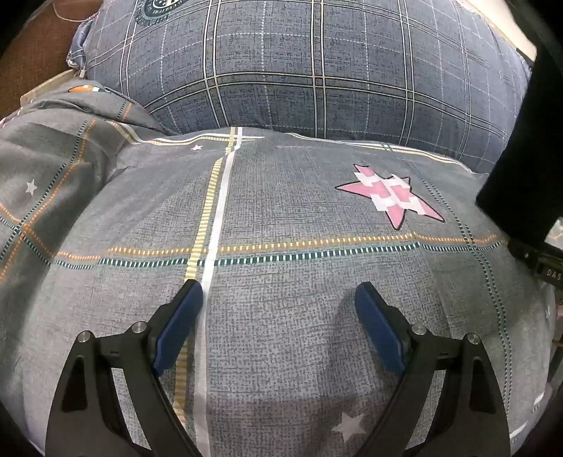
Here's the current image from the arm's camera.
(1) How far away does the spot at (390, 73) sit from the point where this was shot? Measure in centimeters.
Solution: 24.4 centimeters
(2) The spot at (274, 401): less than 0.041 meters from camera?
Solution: no
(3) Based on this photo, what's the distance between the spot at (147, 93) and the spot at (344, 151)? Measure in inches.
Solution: 12.7 inches
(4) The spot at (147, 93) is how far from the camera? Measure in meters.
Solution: 0.252 meters
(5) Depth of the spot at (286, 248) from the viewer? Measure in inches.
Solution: 5.6 inches
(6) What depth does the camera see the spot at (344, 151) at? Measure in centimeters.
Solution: 24.8 centimeters
